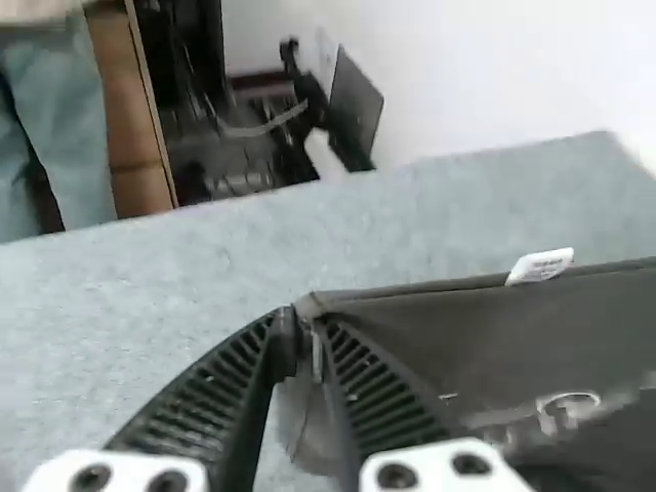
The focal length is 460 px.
Can you tell me whether the surface at [543, 30] or the surface at [400, 214] is closer to the camera?
the surface at [400, 214]
Guess how far the surface at [463, 138] is from the lens. A rough figure will do.
approx. 0.87 m
distance camera the surface at [209, 391]
A rough figure will do.
approx. 0.09 m
I need to know which is nearer the camera, the surface at [357, 372] or the surface at [78, 378].
the surface at [357, 372]
If you stretched a string from the surface at [78, 378] straight to the surface at [543, 30], how long would it be? A rough figure will do.
approx. 0.72 m
